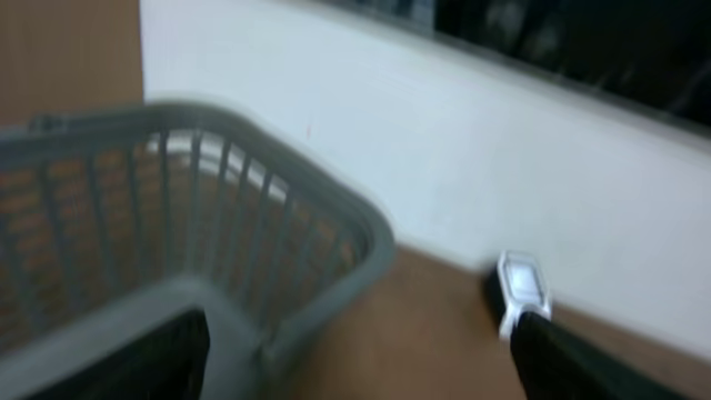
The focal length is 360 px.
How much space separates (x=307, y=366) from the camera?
1.609ft

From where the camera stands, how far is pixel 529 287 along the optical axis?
2.082ft

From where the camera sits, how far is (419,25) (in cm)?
55.1

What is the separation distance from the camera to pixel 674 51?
1.628ft

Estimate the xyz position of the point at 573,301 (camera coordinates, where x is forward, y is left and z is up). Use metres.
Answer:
(0.742, -0.451, -0.209)

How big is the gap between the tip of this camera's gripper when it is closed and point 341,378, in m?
0.446

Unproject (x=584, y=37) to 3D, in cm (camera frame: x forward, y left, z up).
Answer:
(51.0, -32.6, 23.4)

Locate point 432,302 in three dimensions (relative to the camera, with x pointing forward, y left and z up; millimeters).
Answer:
(646, -136, -183)

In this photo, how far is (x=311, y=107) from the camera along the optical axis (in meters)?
0.657

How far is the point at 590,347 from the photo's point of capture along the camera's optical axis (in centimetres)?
7.1

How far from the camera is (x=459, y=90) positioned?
0.583 meters

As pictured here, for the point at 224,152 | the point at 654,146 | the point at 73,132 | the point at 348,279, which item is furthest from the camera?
the point at 654,146

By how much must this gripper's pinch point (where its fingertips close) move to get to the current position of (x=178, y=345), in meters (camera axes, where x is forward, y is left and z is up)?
(-0.013, 0.040, 0.001)

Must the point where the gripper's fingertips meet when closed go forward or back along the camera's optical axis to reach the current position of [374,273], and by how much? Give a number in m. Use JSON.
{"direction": "forward", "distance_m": 0.179}

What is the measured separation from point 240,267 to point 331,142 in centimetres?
30.5

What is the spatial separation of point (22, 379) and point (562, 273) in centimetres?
83.3

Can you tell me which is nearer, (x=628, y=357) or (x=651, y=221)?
(x=651, y=221)

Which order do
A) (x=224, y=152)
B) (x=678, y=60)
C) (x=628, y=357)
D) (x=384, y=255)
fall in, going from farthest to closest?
(x=628, y=357) > (x=678, y=60) > (x=224, y=152) > (x=384, y=255)

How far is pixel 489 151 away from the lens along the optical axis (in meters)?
0.622

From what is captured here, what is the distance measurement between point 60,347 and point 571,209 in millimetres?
773

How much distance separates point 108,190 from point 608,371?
44.5 cm

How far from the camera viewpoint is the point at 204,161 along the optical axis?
42.6 cm

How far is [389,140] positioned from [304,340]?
0.484 meters

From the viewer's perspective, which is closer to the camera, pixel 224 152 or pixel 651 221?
pixel 224 152

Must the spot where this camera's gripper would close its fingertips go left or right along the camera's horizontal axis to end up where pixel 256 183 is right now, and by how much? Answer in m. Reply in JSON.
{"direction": "left", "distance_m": 0.111}

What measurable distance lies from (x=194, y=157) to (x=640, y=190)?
2.260ft

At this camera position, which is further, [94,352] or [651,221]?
[651,221]
